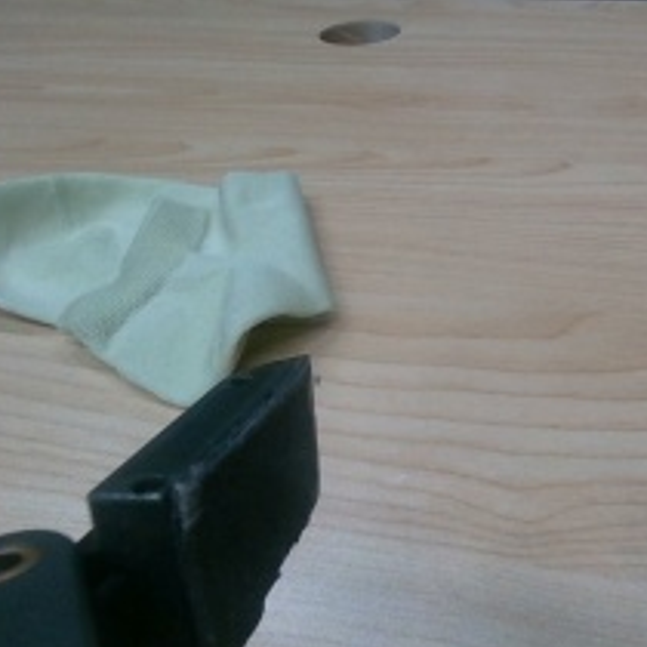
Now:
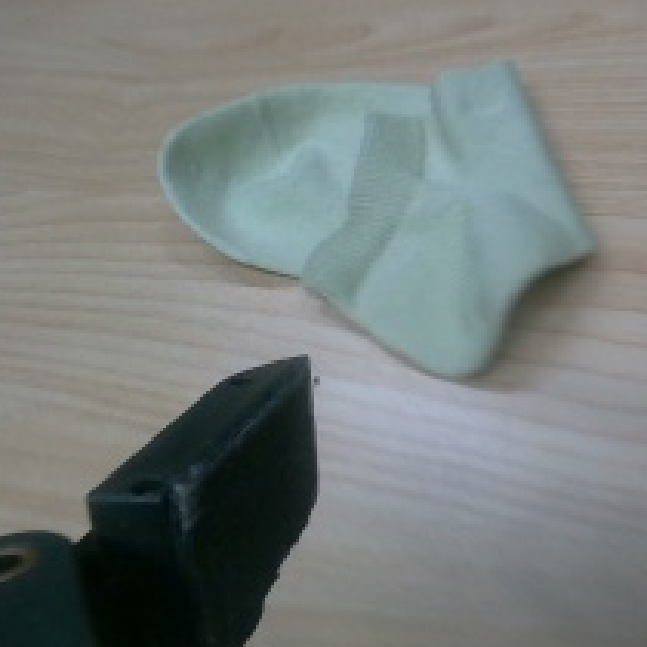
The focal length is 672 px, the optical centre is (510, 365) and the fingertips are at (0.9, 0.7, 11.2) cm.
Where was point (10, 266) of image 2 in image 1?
out of view
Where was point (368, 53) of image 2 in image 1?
[179, 163]
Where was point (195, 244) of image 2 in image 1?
out of view
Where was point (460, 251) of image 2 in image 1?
[216, 306]
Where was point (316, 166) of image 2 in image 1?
[103, 240]
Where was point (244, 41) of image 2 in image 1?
[62, 142]
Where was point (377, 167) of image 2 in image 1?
[153, 239]
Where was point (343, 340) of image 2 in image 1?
[90, 378]
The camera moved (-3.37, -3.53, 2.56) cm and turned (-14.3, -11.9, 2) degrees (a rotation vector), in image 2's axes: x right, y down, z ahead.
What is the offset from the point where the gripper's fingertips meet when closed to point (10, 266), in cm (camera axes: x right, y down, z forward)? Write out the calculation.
In image 1: out of view, so can't triangulate
Depth by eye ≈ 22.0 cm
Right of the camera = (x − centre x) × depth ÷ focal length = (10 − 510) × 22.0 ÷ 672 = -16.4 cm
Down from the camera = (y − centre y) × depth ÷ focal length = (266 − 365) × 22.0 ÷ 672 = -3.2 cm
Offset = (right, down, depth) − fingertips = (-16.4, -3.2, 22.0) − (0.9, 0.7, 11.2) = (-17.3, -3.9, 10.8) cm
If I closed now, would that point be between the fingertips? no
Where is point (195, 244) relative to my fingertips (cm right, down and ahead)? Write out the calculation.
In image 1: out of view, so can't triangulate
Depth by eye ≈ 20.8 cm
Right of the camera = (x − centre x) × depth ÷ focal length = (195 − 510) × 20.8 ÷ 672 = -9.8 cm
Down from the camera = (y − centre y) × depth ÷ focal length = (244 − 365) × 20.8 ÷ 672 = -3.7 cm
Offset = (right, down, depth) − fingertips = (-9.8, -3.7, 20.8) − (0.9, 0.7, 11.2) = (-10.7, -4.4, 9.6) cm
If I closed now, would that point be between the fingertips? no
